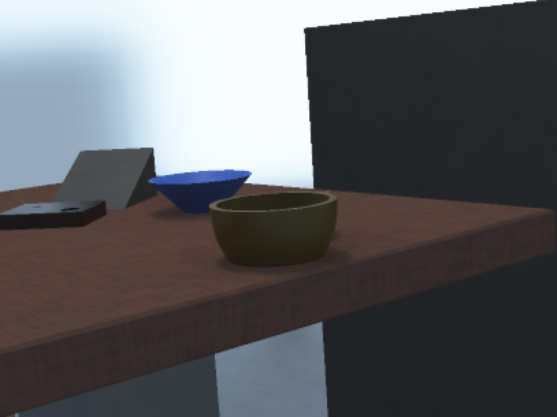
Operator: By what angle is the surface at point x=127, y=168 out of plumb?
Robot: ~59 deg.
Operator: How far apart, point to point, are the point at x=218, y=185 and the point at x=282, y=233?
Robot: ~202mm.
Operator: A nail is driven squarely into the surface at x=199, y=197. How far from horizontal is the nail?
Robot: ~44 deg.
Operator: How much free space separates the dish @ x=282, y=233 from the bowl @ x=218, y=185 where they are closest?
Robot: ~127mm.
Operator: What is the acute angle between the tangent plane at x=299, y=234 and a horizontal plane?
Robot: ~77 deg.
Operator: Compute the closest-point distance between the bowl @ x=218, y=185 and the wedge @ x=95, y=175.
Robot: ~46mm.
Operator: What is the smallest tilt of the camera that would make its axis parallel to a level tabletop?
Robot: ~9 deg.
